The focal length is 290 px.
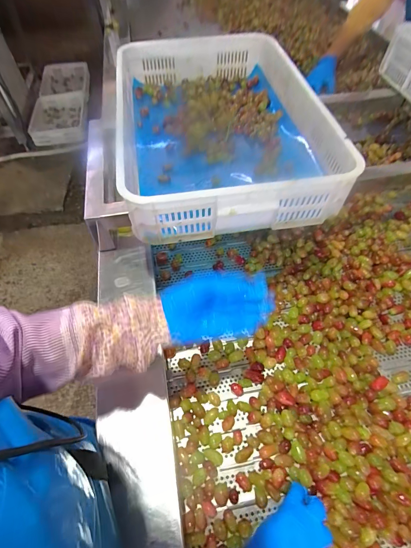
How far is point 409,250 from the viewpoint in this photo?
0.71 metres

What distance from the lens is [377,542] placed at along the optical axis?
405mm

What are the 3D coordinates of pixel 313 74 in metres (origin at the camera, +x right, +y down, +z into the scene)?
(0.385, -0.708, 1.058)

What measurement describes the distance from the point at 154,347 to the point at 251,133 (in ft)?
1.78

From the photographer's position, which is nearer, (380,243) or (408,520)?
(408,520)

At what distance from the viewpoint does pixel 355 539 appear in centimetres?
40.4

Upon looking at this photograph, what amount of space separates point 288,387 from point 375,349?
7.98 inches

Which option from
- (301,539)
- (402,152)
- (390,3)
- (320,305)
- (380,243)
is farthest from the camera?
(390,3)

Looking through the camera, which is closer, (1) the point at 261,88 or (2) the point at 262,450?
(2) the point at 262,450

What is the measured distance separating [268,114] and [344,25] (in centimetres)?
72.7

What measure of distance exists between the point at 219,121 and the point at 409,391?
2.295 ft

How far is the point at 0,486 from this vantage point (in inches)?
5.85

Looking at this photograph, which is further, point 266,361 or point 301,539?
point 266,361

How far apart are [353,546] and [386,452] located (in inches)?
5.87

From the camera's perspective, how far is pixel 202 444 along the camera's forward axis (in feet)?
1.56

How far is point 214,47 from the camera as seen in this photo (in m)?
0.80

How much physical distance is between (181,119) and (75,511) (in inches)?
30.28

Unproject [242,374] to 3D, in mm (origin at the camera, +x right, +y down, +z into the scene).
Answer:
(71, 195, 545)

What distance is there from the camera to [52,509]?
17.7cm

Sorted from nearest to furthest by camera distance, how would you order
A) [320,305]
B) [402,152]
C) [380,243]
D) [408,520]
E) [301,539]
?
[301,539] → [408,520] → [320,305] → [380,243] → [402,152]

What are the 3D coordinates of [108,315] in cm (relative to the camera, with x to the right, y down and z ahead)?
(-11.5, 5.0, 33.8)

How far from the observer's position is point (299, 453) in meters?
0.47

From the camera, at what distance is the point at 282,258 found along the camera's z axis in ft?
2.30
